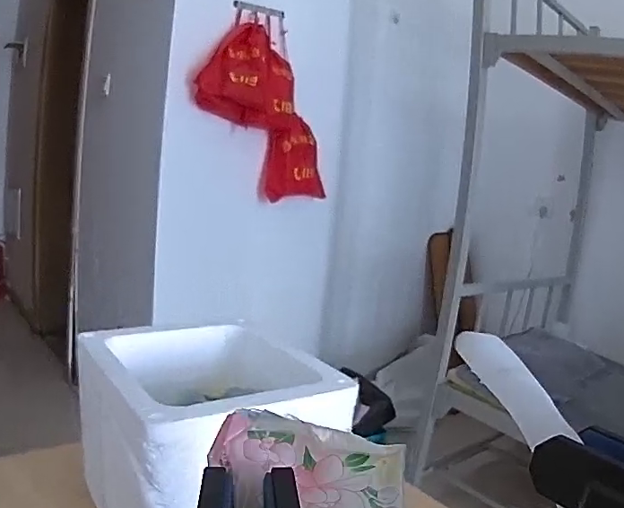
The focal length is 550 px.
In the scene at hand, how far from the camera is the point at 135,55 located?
1765 millimetres

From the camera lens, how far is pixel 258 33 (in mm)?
1683

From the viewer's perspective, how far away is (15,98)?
326.1 cm

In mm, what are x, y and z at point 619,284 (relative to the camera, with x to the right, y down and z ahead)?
(1310, 82, 2090)

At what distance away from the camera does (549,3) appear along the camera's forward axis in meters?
1.772

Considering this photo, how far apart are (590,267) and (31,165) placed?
2930mm

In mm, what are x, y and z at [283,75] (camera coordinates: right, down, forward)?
(-79, -578, 1723)

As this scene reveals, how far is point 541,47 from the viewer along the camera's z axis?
1362mm

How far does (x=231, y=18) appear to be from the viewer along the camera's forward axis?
5.500 ft

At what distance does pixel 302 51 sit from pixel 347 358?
4.151 ft

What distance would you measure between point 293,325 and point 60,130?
1.613 metres

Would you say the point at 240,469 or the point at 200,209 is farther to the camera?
the point at 200,209

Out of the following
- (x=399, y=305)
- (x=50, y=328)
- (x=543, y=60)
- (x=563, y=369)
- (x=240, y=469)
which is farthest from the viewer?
(x=50, y=328)

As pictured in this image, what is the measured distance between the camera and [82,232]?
7.218ft

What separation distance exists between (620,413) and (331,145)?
136.6 centimetres

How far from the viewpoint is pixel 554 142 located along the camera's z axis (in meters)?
2.303

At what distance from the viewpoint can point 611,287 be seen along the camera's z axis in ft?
6.929

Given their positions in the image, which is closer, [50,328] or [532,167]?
[532,167]

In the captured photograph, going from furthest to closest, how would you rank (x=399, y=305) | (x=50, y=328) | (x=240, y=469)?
(x=50, y=328)
(x=399, y=305)
(x=240, y=469)

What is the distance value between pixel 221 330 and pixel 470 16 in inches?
97.39

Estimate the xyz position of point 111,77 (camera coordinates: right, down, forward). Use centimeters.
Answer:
(-73.5, -69.3, 193.2)

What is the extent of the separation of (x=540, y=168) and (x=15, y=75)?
129.60 inches
